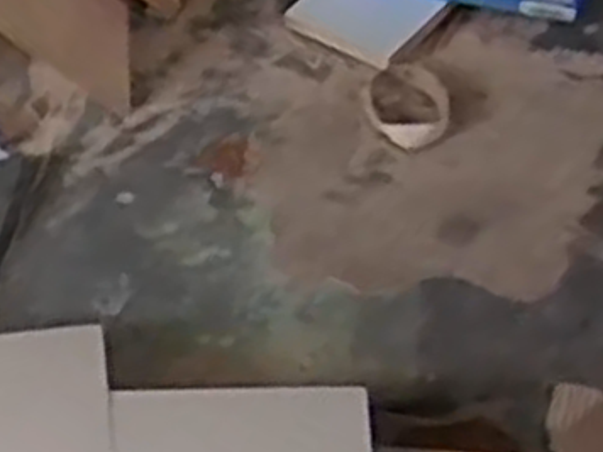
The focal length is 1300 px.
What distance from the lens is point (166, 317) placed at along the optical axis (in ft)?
3.622

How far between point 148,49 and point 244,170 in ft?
0.642

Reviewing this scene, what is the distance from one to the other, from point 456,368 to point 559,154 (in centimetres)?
26.2

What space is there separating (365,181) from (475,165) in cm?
10.2

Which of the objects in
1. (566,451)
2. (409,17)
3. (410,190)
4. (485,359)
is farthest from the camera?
(409,17)

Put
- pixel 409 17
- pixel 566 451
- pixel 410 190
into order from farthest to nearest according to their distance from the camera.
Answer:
pixel 409 17 > pixel 410 190 > pixel 566 451

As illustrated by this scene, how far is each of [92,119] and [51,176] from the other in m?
0.080

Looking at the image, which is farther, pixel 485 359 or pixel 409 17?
pixel 409 17

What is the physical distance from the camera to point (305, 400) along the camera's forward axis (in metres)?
0.952

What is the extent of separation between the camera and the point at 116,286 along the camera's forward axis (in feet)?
3.667

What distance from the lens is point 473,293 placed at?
110.3 cm

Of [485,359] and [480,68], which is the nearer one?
[485,359]

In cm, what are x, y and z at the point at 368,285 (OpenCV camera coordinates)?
(5.7, 5.1, 111.5)

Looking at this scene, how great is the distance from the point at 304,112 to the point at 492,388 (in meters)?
0.356

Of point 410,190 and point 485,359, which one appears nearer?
point 485,359

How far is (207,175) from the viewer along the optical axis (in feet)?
3.884

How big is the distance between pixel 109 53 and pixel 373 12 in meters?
0.272

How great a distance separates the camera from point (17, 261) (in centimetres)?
113.4

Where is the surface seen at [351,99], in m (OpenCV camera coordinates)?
(0.048, -0.122, 1.249)

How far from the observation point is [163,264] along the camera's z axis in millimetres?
1139

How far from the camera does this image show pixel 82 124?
48.90 inches

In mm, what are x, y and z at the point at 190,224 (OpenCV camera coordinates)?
(-99, -2, 1160)

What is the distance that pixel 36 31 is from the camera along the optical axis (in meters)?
1.195
